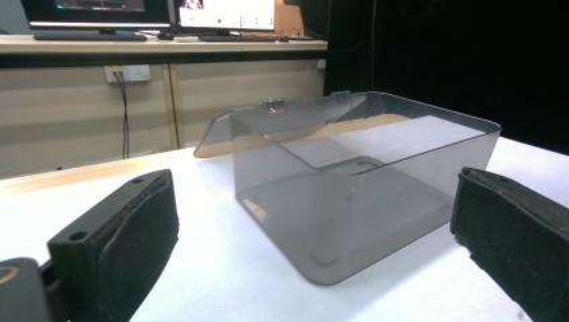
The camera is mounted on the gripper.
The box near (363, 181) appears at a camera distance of 0.19 m.
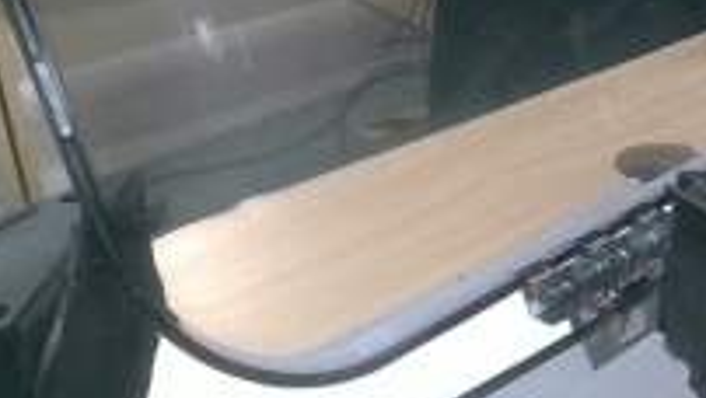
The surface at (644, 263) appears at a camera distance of 0.10 m.
